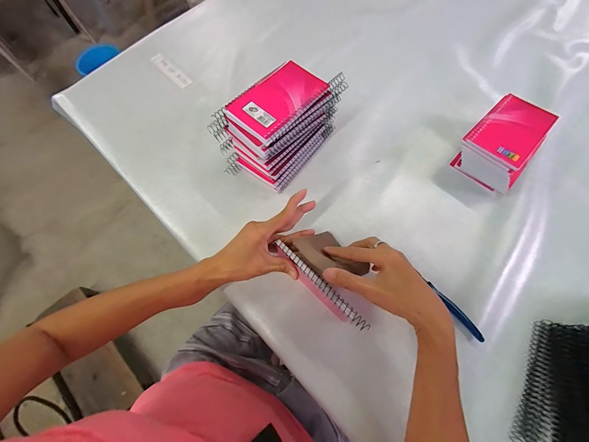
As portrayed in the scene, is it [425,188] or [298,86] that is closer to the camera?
[298,86]

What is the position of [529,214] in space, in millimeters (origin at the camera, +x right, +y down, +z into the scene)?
(377, -10, 432)

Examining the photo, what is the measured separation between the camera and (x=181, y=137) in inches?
20.17

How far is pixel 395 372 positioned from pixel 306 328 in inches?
4.88

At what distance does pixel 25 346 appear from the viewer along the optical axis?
0.296m

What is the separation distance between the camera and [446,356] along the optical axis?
258mm

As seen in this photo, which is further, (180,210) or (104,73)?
(104,73)

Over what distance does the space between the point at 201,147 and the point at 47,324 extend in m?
0.335

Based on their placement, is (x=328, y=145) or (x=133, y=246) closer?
(x=328, y=145)

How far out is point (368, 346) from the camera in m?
0.364

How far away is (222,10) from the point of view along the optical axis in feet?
2.137

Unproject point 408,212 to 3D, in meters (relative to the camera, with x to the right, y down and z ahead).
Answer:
(0.187, -0.014, 0.442)

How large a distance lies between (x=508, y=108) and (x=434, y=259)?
277 mm

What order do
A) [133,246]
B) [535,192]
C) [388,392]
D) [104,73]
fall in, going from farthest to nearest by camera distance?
[133,246]
[104,73]
[535,192]
[388,392]

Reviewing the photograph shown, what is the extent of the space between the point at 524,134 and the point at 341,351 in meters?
0.423

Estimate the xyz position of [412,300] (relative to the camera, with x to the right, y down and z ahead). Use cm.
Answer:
(11.8, 7.9, 26.8)

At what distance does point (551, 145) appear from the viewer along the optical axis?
0.472 m

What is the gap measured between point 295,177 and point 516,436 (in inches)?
17.52

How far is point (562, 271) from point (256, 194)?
1.564 ft

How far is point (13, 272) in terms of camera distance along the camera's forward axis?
4.578 ft

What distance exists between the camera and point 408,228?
0.430 metres

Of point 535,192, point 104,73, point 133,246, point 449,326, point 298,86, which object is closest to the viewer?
point 449,326

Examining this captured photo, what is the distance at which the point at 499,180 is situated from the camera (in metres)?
0.437
